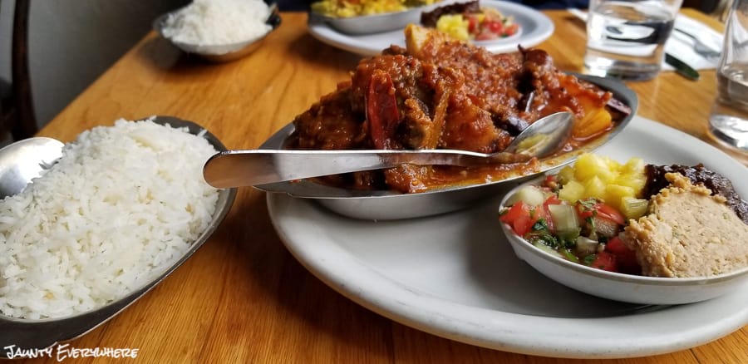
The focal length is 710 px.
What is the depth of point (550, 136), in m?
0.407
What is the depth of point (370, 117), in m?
0.370
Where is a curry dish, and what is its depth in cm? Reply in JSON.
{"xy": [448, 110], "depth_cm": 38.6}
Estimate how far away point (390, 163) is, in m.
0.357
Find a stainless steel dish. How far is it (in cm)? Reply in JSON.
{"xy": [430, 198], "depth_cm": 35.9}
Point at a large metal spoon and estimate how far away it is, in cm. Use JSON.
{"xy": [377, 159], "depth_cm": 35.2}
